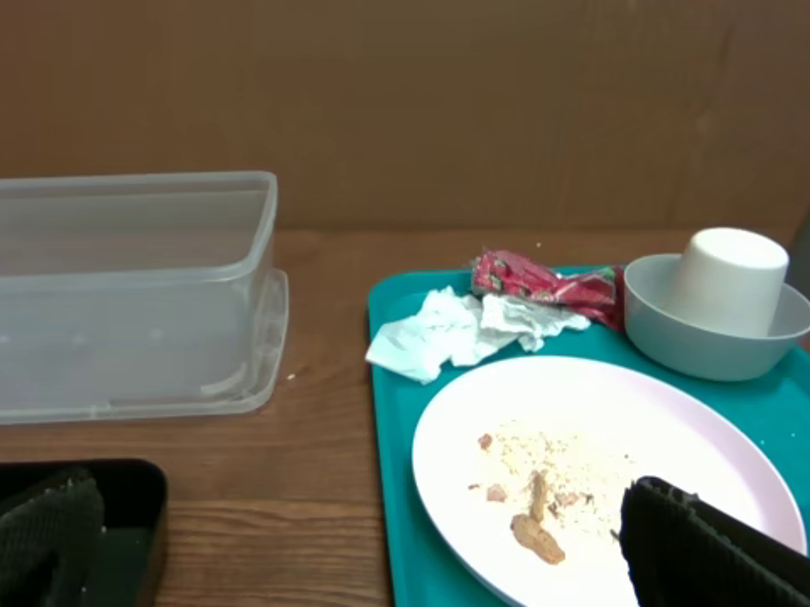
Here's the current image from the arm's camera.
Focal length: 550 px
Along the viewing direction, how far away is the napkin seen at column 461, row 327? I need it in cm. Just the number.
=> 40.4
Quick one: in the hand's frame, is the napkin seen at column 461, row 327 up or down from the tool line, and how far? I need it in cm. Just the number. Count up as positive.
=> -12.0
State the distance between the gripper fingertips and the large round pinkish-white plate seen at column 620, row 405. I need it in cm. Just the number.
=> 28.8
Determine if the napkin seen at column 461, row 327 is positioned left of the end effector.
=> No.
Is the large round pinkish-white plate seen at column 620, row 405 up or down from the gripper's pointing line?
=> down
